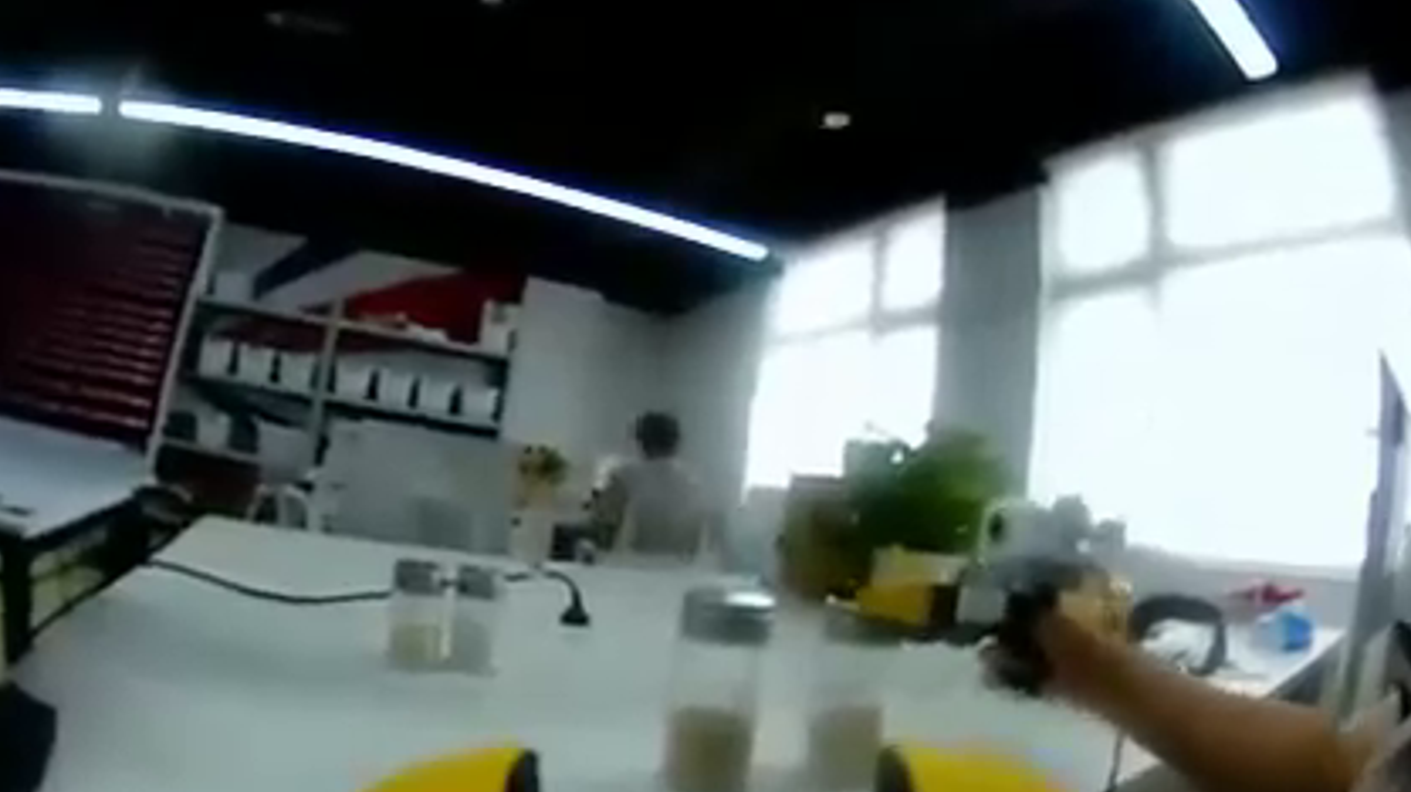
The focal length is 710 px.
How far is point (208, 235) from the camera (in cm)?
48.1
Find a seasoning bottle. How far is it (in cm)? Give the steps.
Pixel: (729, 621)
Opposite edges: (670, 687), (754, 698)
Apparent span = √((754 - 670)² + (698 - 687)²) = 85 px
Physical span ≈ 4.9 cm
Depth = focal length × physical span / apparent span = 710 × 4.9 / 85 = 40.9 cm
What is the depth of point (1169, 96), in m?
2.31
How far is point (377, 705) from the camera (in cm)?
42.7
